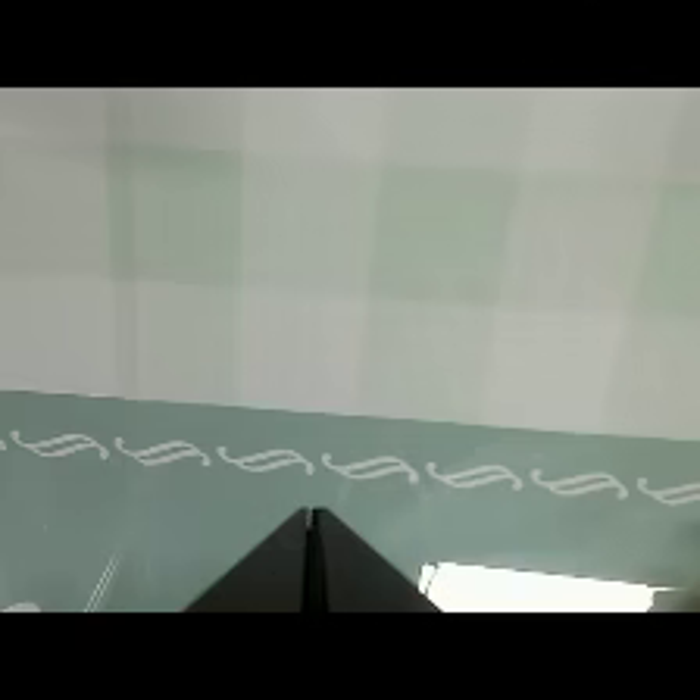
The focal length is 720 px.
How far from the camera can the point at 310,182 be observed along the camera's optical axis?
0.223m

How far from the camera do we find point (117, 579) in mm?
280

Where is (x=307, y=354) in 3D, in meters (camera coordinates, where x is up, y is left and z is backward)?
(0.012, -0.001, -0.245)

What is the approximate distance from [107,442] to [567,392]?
0.536 feet

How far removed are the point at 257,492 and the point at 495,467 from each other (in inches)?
3.43

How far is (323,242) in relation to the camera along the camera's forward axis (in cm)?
23.0

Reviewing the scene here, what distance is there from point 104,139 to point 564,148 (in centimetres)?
13.9

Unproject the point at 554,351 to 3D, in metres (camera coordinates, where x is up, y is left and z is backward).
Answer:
(0.013, -0.085, -0.242)

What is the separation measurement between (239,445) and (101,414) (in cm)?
5.0

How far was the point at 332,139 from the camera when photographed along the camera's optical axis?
21.8cm

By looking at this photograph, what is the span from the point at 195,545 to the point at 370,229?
5.32 inches

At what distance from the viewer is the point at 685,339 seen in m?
0.239

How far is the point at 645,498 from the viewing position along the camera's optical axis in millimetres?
262

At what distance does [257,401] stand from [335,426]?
29 mm

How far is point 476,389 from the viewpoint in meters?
0.248

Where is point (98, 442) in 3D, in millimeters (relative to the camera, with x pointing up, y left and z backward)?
(-19, 74, -259)

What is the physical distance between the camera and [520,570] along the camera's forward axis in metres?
0.275

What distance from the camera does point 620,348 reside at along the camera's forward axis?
24.1cm
